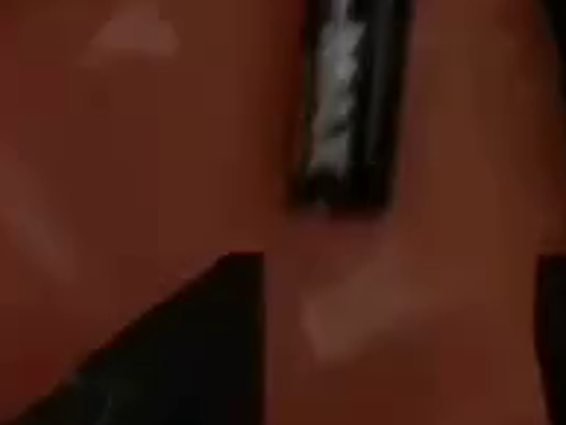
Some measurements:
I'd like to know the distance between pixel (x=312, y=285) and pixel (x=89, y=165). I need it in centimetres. 3.5
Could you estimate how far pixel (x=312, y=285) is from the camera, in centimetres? 13.6
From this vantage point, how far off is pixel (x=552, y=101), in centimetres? 13.0
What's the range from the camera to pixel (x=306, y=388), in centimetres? 13.8
